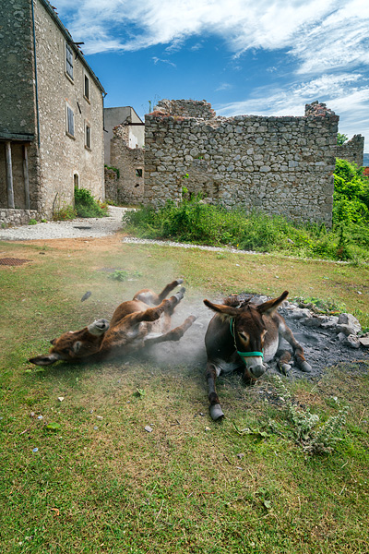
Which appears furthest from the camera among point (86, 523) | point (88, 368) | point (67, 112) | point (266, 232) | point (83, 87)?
point (83, 87)

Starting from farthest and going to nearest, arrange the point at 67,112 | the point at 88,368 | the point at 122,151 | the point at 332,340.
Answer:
the point at 122,151 > the point at 67,112 > the point at 332,340 > the point at 88,368

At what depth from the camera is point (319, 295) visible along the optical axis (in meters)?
5.69

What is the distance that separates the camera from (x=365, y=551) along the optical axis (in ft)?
5.12

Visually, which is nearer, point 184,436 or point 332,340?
point 184,436

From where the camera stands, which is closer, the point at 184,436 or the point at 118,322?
the point at 184,436

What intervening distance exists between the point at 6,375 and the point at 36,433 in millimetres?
887

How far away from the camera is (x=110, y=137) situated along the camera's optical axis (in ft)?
111

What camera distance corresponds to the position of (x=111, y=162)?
1158 inches

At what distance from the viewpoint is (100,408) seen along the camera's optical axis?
2553 millimetres

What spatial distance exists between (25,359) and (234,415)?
6.92ft

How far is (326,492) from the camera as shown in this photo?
6.12 feet

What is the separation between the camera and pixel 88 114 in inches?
831

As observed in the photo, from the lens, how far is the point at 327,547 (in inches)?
62.2

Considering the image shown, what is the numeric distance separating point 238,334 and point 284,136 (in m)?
12.5

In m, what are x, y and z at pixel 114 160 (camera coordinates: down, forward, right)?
(-10.54, 29.05, -6.29)

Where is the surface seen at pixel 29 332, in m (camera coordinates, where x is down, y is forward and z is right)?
(0.66, 3.78, -1.83)

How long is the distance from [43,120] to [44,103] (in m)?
0.74

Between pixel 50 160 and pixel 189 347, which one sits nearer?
pixel 189 347

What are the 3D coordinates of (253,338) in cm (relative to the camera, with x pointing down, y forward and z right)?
(45, 237, 51)

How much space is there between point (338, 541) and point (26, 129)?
15.7m

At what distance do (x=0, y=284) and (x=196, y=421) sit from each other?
4.35 m

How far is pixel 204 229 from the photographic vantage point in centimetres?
1078
